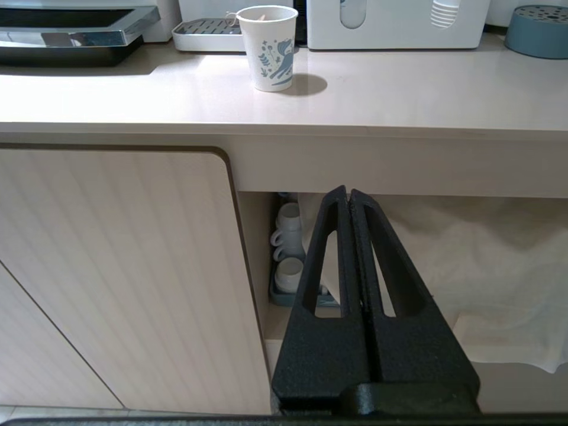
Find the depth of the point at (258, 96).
Approx. 50.1 cm

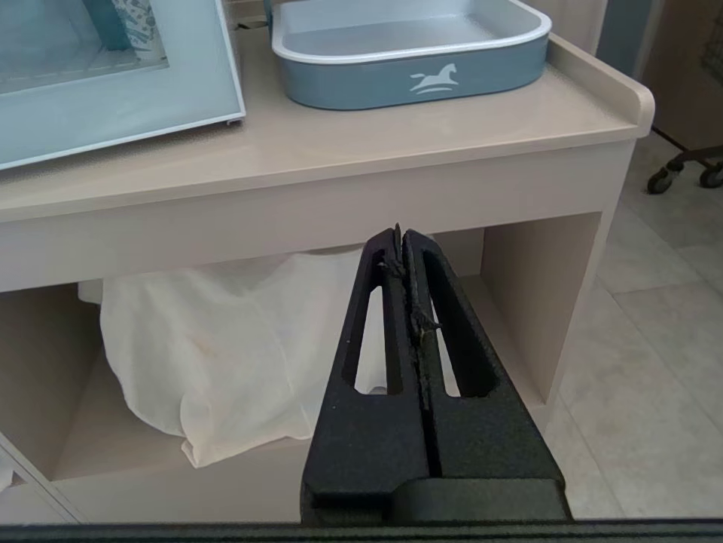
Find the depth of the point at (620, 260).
Approx. 159.1 cm

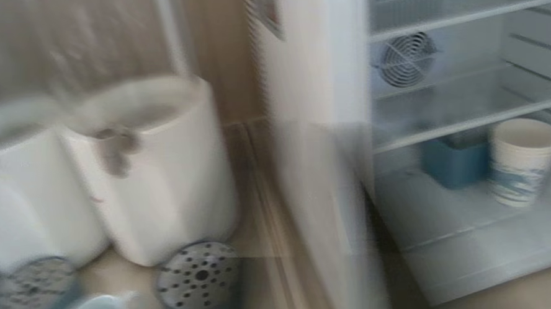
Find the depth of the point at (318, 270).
Approx. 54.5 cm

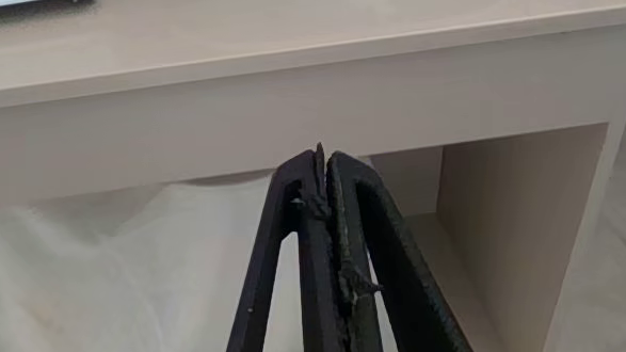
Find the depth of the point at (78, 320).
Approx. 70.7 cm

